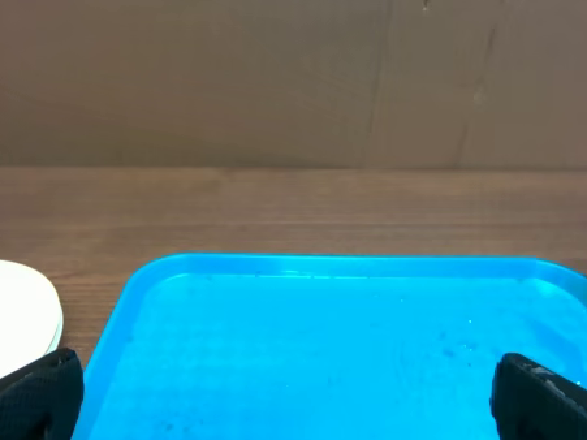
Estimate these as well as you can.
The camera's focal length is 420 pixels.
Could you figure out which of pixel (320, 192) and the tray at pixel (324, 352) is farther away?
Answer:
pixel (320, 192)
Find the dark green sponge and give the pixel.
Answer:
There isn't a dark green sponge in this view.
